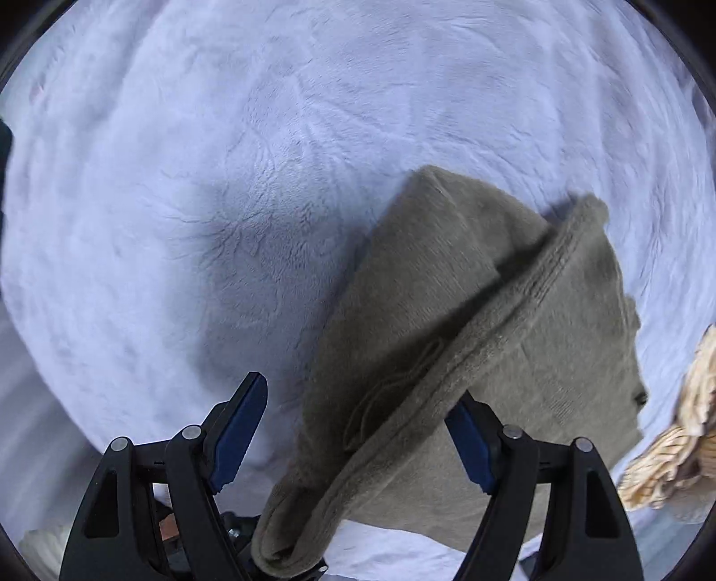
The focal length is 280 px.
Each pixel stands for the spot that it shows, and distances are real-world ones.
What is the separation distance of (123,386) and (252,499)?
164mm

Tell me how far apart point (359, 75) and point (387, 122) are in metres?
0.027

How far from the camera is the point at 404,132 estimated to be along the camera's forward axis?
10.5 centimetres

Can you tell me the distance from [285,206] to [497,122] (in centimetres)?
11.2

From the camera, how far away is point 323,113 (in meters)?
0.102

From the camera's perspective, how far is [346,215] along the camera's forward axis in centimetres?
12.1

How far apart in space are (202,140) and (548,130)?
178 mm

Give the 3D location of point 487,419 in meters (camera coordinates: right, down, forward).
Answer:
(0.047, 0.040, 0.081)

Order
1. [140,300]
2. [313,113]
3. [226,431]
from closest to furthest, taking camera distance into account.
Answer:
[226,431] → [313,113] → [140,300]

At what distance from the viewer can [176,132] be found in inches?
4.03

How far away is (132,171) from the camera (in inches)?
4.34

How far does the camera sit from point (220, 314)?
144mm

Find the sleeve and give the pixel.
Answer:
(402,380)

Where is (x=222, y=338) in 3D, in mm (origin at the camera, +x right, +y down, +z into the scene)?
(-76, 20, 150)

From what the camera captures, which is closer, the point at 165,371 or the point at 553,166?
the point at 553,166

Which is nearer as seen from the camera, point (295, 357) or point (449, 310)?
point (449, 310)

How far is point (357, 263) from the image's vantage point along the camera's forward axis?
129mm

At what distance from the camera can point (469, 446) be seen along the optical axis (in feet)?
0.264
